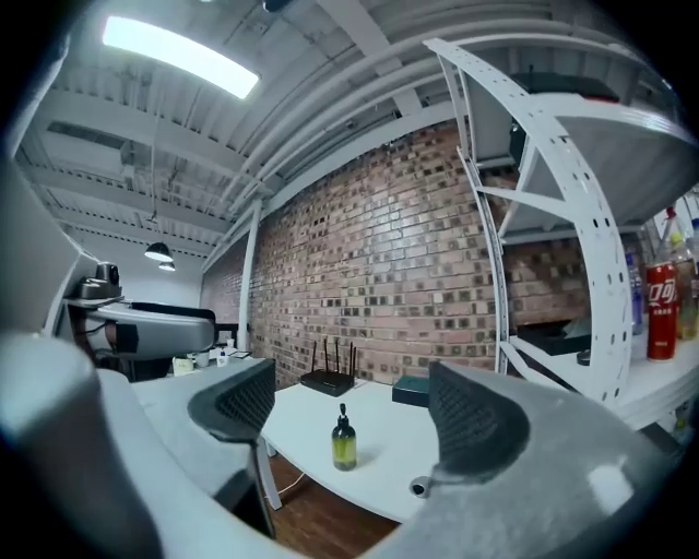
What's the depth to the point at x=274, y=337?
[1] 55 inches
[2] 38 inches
1
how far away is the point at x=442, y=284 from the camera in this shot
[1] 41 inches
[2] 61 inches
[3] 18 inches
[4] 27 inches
4
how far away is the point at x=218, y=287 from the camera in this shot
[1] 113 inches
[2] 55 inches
1
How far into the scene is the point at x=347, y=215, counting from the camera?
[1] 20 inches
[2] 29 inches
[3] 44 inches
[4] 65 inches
3
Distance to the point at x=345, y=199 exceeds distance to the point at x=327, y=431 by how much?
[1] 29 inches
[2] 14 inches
1
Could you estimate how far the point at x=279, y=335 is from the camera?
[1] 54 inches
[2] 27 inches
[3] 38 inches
1
